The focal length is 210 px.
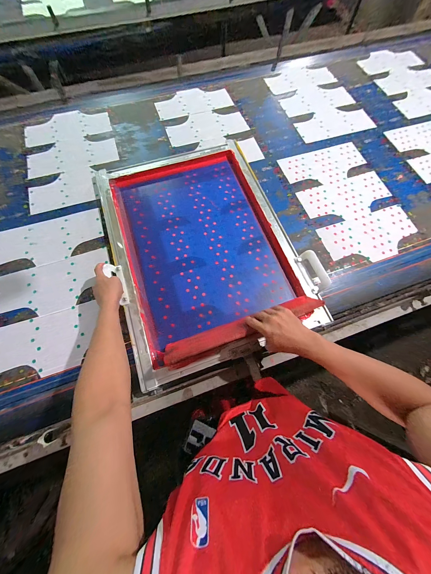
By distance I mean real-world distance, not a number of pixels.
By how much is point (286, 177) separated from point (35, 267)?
0.90 m

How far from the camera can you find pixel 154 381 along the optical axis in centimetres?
51.6

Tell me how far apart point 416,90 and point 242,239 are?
1.18 m

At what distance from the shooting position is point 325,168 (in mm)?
784

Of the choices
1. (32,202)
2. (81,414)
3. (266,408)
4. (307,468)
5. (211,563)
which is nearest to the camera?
(211,563)

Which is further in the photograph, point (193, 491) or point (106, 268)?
point (106, 268)

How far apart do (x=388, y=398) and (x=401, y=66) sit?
5.226ft

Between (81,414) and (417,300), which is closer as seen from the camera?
(81,414)

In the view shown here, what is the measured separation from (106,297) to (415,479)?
55.4 cm

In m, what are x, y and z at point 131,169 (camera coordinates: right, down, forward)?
(-0.309, -0.431, 0.758)

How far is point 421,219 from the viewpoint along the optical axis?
2.288ft

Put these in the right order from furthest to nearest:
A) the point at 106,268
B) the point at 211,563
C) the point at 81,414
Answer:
the point at 106,268
the point at 81,414
the point at 211,563

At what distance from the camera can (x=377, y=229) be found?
691mm

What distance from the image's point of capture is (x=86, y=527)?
19.7cm

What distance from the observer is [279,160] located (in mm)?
796

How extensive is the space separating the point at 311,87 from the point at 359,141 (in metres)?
0.39

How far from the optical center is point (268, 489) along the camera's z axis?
0.24m

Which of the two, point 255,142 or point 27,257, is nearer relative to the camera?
point 27,257

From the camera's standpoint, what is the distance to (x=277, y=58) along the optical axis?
1049 mm

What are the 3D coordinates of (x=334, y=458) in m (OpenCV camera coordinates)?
(0.146, 0.211, 0.256)

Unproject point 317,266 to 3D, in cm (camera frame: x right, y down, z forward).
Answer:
(28.8, -5.7, 58.5)

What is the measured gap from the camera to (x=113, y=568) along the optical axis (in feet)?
0.60

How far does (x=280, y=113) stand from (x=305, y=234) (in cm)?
60.2
